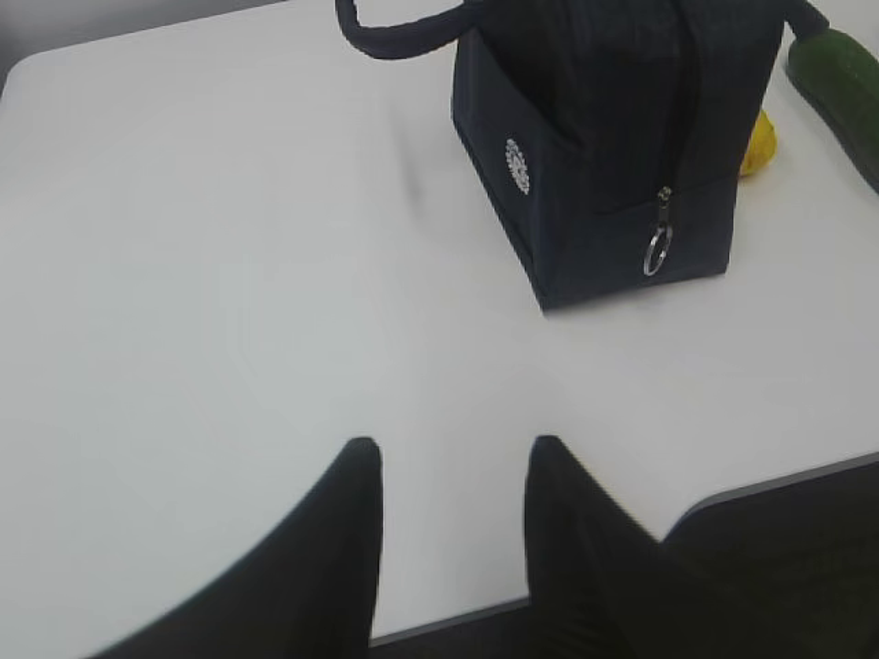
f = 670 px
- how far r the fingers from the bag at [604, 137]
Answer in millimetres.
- 244mm.
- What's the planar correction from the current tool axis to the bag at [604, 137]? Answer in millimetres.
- Right: 74mm, up: 36mm.
